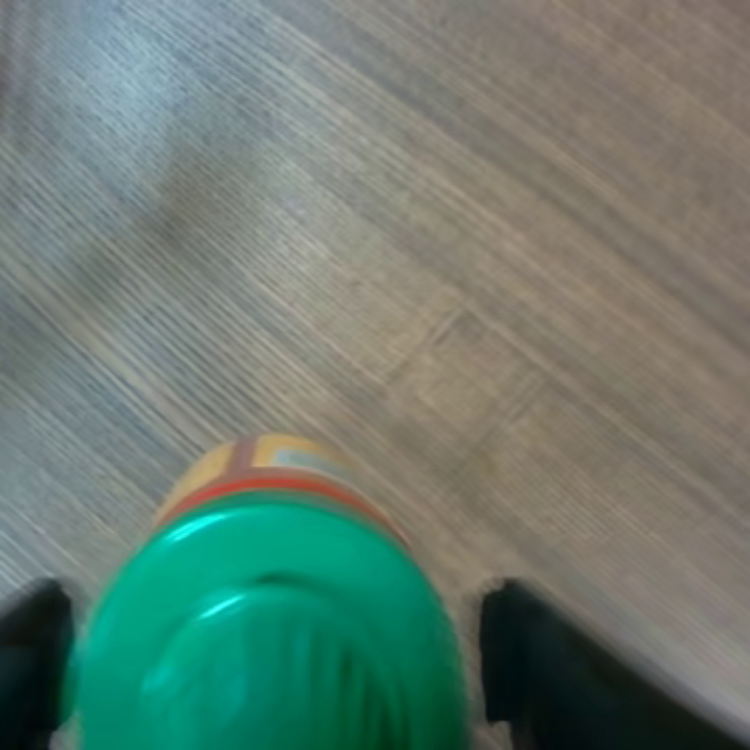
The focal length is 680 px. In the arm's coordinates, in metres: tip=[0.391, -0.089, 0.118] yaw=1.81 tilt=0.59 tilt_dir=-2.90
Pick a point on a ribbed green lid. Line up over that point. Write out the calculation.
Ribbed green lid: pixel (269, 642)
Spot straight below the gripper: (281, 616)
Offset right in the picture ≈ -0.001 m
Offset up in the picture ≈ 0.002 m
Picture right, in the arm's axes = (cos(yaw), sin(yaw)) = (cos(1.81), sin(1.81)) = (-0.237, 0.972)
Picture up, in the arm's axes = (-sin(yaw), cos(yaw)) = (-0.972, -0.237)
Move = offset right · picture right + offset up · picture up = -0.001 · (-0.237, 0.972) + 0.002 · (-0.972, -0.237) = (-0.002, -0.001) m
New position = tip + move = (0.391, -0.089) + (-0.002, -0.001) = (0.389, -0.090) m
Distance to move = √((-0.002)² + (-0.001)²) = 0.002 m
Lined up before the move (within 0.02 m)? 0.002 < 0.02, so yes
